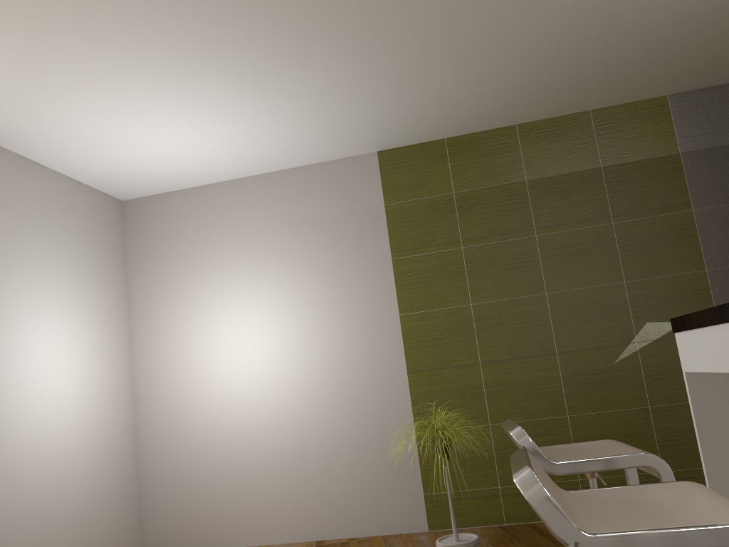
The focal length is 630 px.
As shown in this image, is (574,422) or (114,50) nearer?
(114,50)

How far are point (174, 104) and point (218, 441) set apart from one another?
8.11 ft

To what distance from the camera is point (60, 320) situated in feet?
13.7

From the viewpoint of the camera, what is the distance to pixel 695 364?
7.01 ft

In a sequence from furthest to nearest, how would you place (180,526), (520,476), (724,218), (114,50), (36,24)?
(180,526), (724,218), (114,50), (36,24), (520,476)

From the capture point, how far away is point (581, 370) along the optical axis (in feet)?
14.0

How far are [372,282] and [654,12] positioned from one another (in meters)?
2.44

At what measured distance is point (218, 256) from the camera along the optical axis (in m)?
4.93

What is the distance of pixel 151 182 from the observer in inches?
191

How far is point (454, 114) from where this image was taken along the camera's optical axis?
4.28 meters

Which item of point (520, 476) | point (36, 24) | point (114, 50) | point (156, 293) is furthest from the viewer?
point (156, 293)

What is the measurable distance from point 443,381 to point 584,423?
0.97m

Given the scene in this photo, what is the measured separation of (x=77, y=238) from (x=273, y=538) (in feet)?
8.40

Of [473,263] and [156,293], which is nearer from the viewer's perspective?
[473,263]

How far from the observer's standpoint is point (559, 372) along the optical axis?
14.1 ft

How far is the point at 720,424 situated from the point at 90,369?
385 centimetres

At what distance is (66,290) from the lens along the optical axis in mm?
4294

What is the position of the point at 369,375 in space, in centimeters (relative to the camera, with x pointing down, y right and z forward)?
(74, 4, 455)

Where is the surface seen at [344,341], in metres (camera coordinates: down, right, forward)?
(0.50, -0.14, 4.63)

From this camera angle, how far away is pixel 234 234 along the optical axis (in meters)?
4.93

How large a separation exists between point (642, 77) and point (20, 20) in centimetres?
355

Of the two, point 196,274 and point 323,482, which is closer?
point 323,482

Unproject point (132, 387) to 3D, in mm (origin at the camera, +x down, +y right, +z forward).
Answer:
(880, -1796, 4892)
